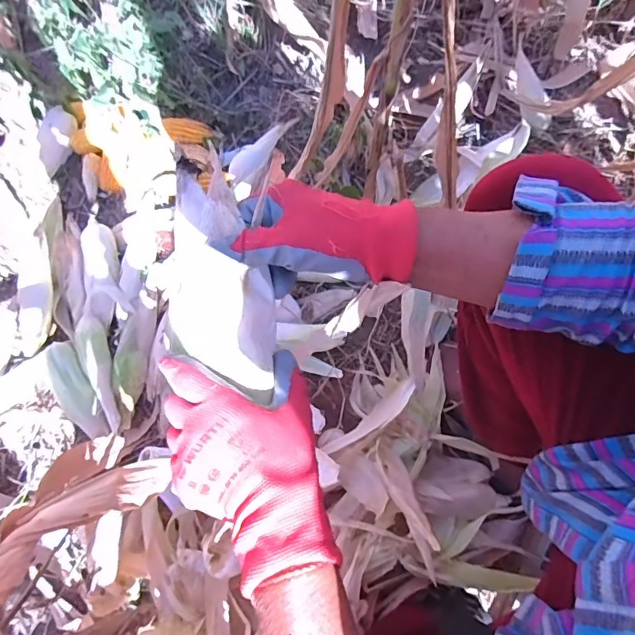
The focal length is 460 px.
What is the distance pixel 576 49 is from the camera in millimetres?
920

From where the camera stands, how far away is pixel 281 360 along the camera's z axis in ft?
1.134

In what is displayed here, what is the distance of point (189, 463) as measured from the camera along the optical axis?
0.283 metres

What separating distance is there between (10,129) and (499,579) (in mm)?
1326

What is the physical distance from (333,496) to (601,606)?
0.435m

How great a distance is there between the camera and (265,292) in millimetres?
337

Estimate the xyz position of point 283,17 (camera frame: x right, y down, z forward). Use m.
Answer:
(-0.064, -0.572, 0.884)

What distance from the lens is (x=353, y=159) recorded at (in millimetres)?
888

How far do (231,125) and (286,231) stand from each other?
76.9cm

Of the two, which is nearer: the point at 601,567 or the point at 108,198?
the point at 601,567

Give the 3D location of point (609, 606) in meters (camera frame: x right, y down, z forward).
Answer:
(0.167, 0.165, 0.264)

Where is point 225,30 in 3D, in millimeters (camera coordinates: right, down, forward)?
(-191, -597, 965)

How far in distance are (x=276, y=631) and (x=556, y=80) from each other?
98.1 cm

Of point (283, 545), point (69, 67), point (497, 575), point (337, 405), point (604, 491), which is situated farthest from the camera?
point (69, 67)

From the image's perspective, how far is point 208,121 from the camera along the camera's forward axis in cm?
97.3

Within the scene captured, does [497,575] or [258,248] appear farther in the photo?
[497,575]

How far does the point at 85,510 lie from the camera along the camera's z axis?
0.336 meters

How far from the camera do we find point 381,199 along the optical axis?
2.697ft

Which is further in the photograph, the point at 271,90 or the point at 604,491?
the point at 271,90

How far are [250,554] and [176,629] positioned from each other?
38.0 centimetres

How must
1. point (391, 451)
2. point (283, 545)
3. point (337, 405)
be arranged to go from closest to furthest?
point (283, 545) → point (391, 451) → point (337, 405)

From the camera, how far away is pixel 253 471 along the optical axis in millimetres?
275

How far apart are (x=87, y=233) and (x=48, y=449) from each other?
38.9 cm
